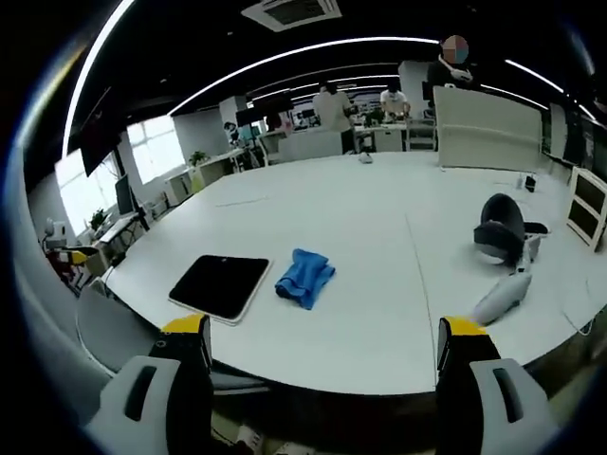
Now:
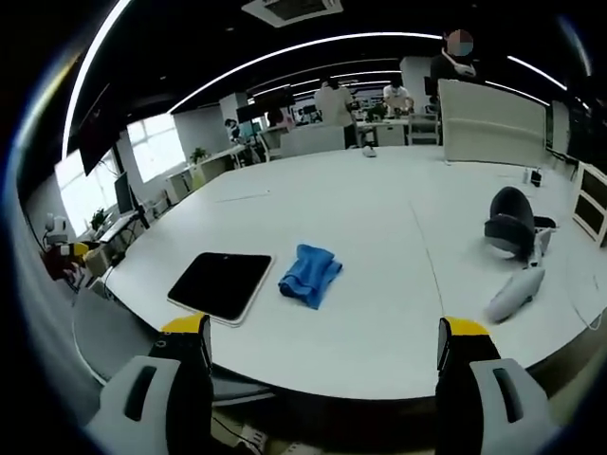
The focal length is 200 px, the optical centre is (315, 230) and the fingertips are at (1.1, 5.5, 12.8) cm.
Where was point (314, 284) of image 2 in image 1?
[308, 286]
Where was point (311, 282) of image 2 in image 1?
[306, 285]
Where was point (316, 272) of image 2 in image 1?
[310, 275]
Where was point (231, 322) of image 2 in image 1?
[230, 321]
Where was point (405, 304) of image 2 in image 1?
[394, 307]
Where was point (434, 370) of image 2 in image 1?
[433, 369]
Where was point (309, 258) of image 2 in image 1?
[304, 262]
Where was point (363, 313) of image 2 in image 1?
[354, 314]
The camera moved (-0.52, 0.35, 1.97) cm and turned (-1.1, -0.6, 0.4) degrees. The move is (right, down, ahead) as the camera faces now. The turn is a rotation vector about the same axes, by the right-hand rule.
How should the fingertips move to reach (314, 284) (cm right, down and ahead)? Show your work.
In image 1: (308, 286)
Lens distortion: small
With the camera's turn undone = (308, 286) rotated by (1.1, 0.6, -0.4) degrees = (311, 282)
Disparity in x = 311 − 314 = -3 px, too small to triangulate
Depth ≈ 28.8 cm
Right of the camera ≈ -0.1 cm
Down from the camera ≈ 8.0 cm
Offset = (right, down, depth) − fingertips = (-0.1, 8.0, 28.8) − (1.1, 5.5, 12.8) = (-1.2, 2.5, 16.0) cm
Would closing now pinch that exact spot? no
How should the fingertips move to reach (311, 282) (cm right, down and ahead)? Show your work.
In image 1: (306, 285)
Lens distortion: small
With the camera's turn undone = (306, 285) rotated by (1.1, 0.6, -0.4) degrees = (309, 281)
Disparity in x = 309 − 311 = -2 px, too small to triangulate
Depth ≈ 29.0 cm
Right of the camera ≈ -0.5 cm
Down from the camera ≈ 7.7 cm
Offset = (right, down, depth) − fingertips = (-0.5, 7.7, 29.0) − (1.1, 5.5, 12.8) = (-1.6, 2.2, 16.2) cm
Would closing now pinch that exact spot? no
